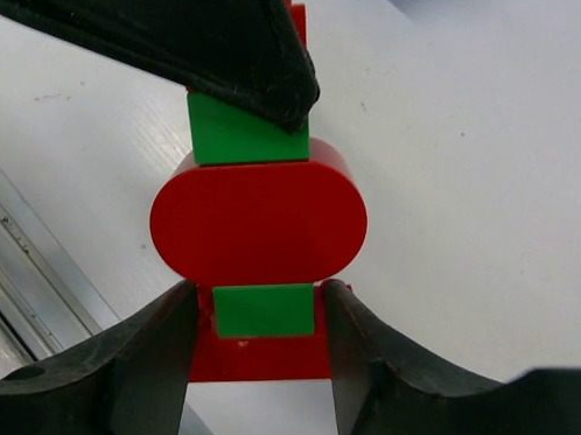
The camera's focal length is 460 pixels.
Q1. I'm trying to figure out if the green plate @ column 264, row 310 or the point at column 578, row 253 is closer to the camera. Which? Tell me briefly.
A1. Going with the green plate @ column 264, row 310.

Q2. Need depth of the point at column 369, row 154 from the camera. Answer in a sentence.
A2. I'd estimate 13.6 in.

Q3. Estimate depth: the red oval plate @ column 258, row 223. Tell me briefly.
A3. Estimated at 5.4 in.

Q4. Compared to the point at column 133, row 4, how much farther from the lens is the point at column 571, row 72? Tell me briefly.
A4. By about 10.3 in.

